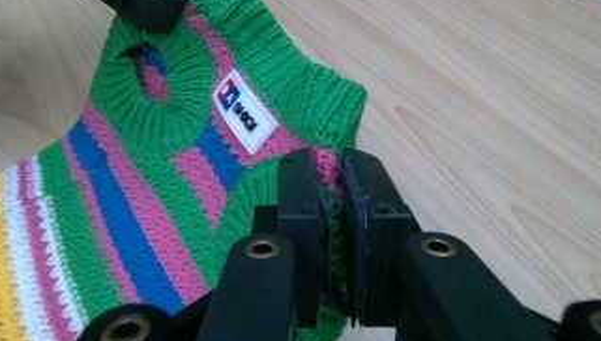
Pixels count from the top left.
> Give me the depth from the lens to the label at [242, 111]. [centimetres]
15.6cm
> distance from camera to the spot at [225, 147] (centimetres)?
16.2cm
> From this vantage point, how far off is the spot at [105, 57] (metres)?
0.183m
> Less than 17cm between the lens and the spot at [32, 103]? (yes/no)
no
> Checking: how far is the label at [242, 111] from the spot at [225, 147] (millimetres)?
17mm
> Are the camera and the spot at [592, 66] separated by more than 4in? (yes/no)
yes
